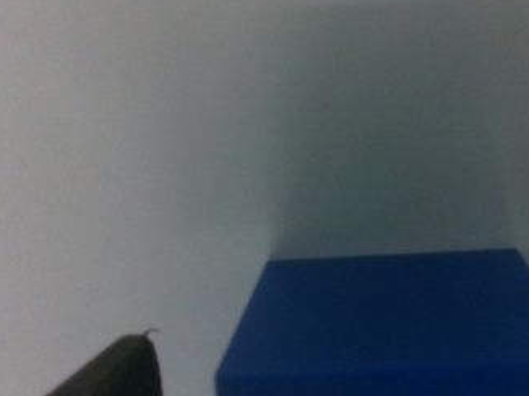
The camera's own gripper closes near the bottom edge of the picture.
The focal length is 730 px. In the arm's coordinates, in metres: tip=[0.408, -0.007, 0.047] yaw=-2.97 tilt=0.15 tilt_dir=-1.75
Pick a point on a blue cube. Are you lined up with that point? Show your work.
Blue cube: pixel (403, 372)
Going straight down, the gripper lands at: (382, 388)
Offset right in the picture ≈ 0.003 m
Offset up in the picture ≈ 0.009 m
Picture right, in the arm's axes = (cos(yaw), sin(yaw)) = (cos(-2.97), sin(-2.97)) = (-0.985, -0.171)
Picture up, in the arm's axes = (-sin(yaw), cos(yaw)) = (0.171, -0.985)
Move = offset right × picture right + offset up × picture up = 0.003 × (-0.985, -0.171) + 0.009 × (0.171, -0.985) = (-0.001, -0.009) m
Target = tip + move = (0.408, -0.007) + (-0.001, -0.009) = (0.407, -0.016) m
Distance to move = √((-0.001)² + (-0.009)²) = 0.009 m
Lined up (within 0.02 m)? 0.009 < 0.02, so yes
